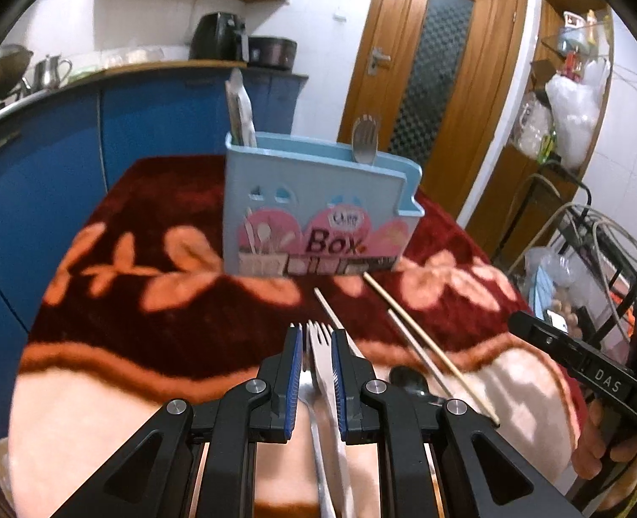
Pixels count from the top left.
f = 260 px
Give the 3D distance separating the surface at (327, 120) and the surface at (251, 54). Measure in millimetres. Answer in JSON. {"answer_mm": 602}
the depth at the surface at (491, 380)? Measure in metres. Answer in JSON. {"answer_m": 0.177}
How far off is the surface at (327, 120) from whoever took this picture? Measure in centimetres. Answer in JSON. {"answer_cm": 140.1}
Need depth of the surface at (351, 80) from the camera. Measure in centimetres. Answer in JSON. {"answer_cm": 120.6}
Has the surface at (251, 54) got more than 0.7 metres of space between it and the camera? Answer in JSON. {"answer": true}
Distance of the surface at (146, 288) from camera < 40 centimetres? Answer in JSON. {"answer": true}
